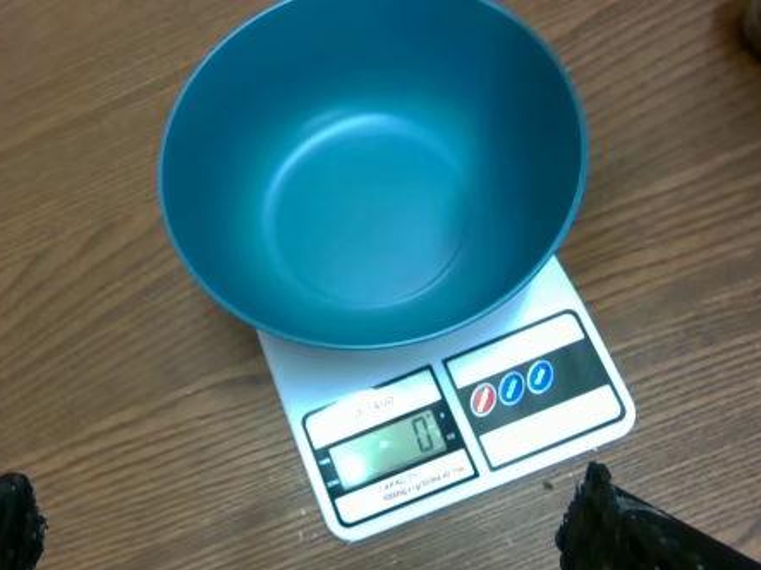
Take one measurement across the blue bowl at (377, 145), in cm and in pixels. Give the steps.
Physical size ≈ 16.6 cm
Opposite edges: (160, 174), (586, 174)
Size in the image = 586 − 160 = 426 px
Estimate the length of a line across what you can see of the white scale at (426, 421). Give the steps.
Physical size ≈ 15.2 cm
Opposite edges: (296, 441), (594, 330)
Size in the image = √((594 − 296)² + (441 − 330)²) = 318 px
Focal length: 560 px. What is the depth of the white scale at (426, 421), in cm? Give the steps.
Depth = focal length × physical size ÷ size in the image = 560 × 15.2 ÷ 318 = 26.8 cm
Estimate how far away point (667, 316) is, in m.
0.280
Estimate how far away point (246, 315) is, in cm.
20.5
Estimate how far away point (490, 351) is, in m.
0.268
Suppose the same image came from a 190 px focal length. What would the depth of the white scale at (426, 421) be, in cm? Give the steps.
Depth = focal length × physical size ÷ size in the image = 190 × 15.2 ÷ 318 = 9.1 cm
